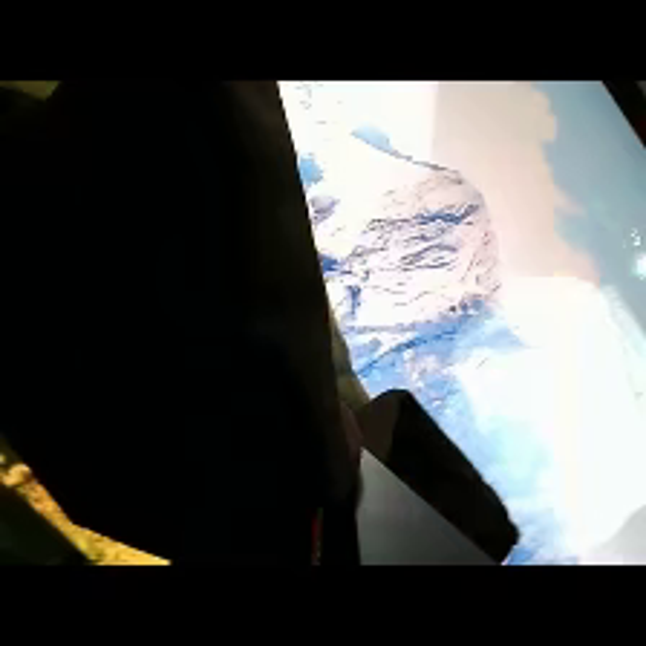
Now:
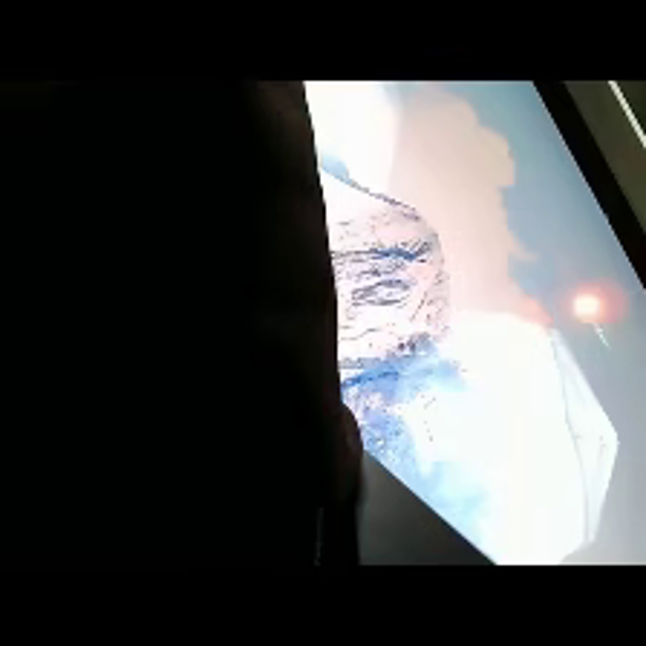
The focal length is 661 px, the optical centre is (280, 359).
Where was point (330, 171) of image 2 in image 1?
[371, 142]
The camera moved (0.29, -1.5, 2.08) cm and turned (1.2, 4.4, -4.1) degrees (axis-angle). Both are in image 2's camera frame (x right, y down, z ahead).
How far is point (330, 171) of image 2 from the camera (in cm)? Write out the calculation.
In image 1: (371, 142)
Lens distortion: small
With the camera's turn undone = (371, 142) rotated by (-1.2, -4.4, 4.1) degrees = (334, 164)
Disparity in y = 164 - 171 = -7 px, too small to triangulate
Estimated depth ≈ 54.1 cm
